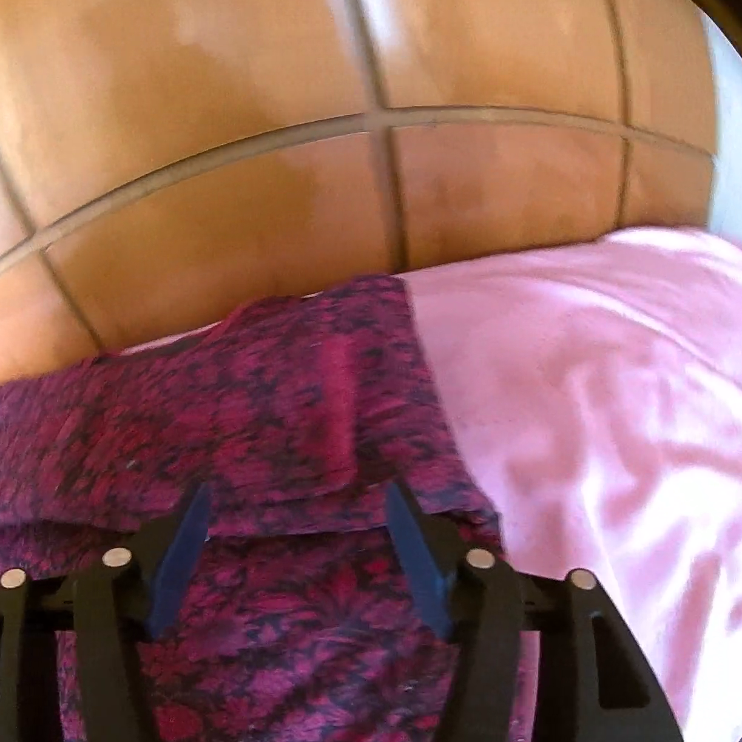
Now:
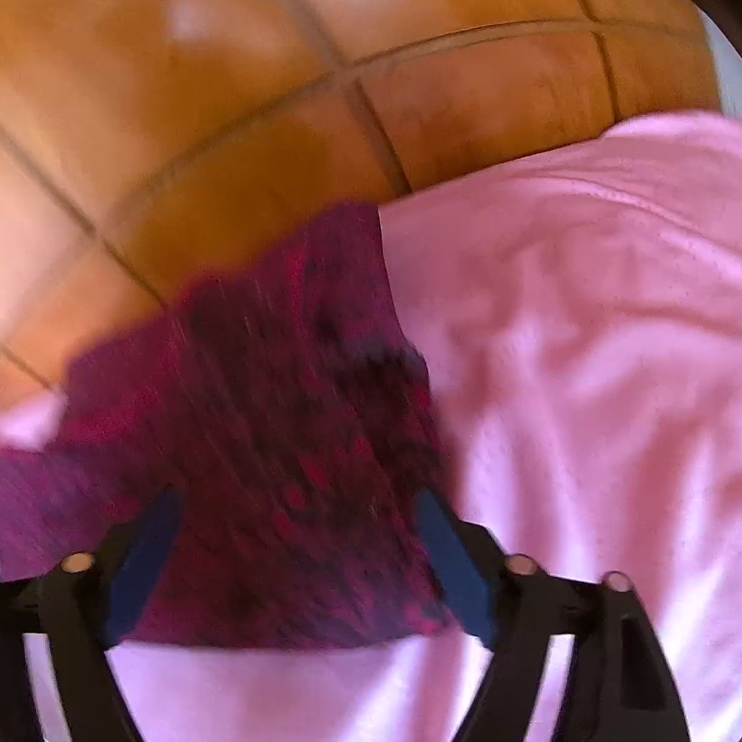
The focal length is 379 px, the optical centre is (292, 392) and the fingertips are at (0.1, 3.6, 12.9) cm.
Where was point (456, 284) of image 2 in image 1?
[502, 403]
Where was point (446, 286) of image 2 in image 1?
[492, 404]
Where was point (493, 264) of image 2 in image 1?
[543, 388]
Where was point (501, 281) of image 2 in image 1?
[556, 412]
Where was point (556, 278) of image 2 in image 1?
[607, 412]
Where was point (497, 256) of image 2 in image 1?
[545, 378]
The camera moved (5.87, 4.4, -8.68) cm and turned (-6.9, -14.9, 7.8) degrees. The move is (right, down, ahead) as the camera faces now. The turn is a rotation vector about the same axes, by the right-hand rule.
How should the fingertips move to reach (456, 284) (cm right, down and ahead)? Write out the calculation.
Same point in image 1: (502, 403)
Lens distortion: noticeable, but triangulation still works here
Corrected for the turn = (502, 403) rotated by (6.9, 14.9, -7.8) degrees = (655, 312)
Disparity in x = 655 − 456 = 199 px
Pixels from centre = 655 − 292 = 363 px
Depth = (focal length × move right − pixels from centre × move ahead) ÷ disparity = (379 × 5.87 − 363 × (-8.68)) ÷ 199 = (2224.73 − (-3150.84)) ÷ 199 = 5375.57 ÷ 199 = 27.0 cm
Right of the camera ≈ 12.9 cm
Down from the camera ≈ -8.4 cm
Offset = (right, down, depth) − fingertips = (12.9, -8.4, 27.0) − (0.1, 3.6, 12.9) = (12.8, -12.0, 14.1) cm
Would the fingertips close on that exact spot? no
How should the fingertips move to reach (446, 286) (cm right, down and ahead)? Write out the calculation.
Same point in image 1: (492, 404)
Lens distortion: noticeable, but triangulation still works here
Corrected for the turn = (492, 404) rotated by (6.9, 14.9, -7.8) degrees = (641, 315)
Disparity in x = 641 − 446 = 195 px
Pixels from centre = 641 − 292 = 349 px
Depth = (focal length × move right − pixels from centre × move ahead) ÷ disparity = (379 × 5.87 − 349 × (-8.68)) ÷ 195 = (2224.73 − (-3029.32)) ÷ 195 = 5254.05 ÷ 195 = 26.9 cm
Right of the camera ≈ 12.0 cm
Down from the camera ≈ -8.2 cm
Offset = (right, down, depth) − fingertips = (12.0, -8.2, 26.9) − (0.1, 3.6, 12.9) = (11.9, -11.8, 14.0) cm
Would the fingertips close on that exact spot? no
